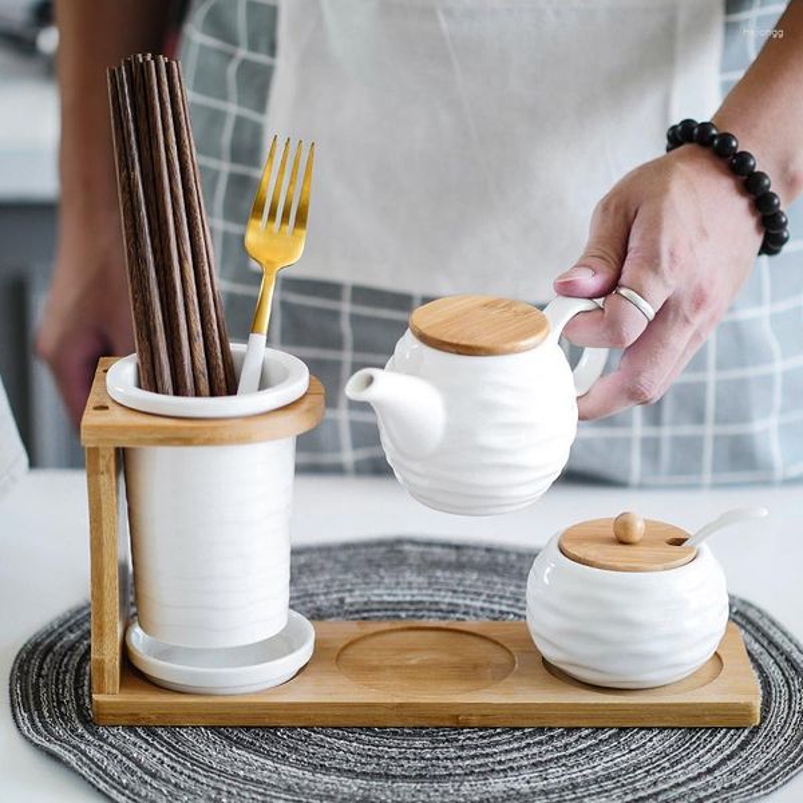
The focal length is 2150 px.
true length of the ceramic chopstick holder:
14 centimetres
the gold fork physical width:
3 centimetres
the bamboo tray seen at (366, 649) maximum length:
32 centimetres
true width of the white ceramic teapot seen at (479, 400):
12 centimetres
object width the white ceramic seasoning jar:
9 centimetres
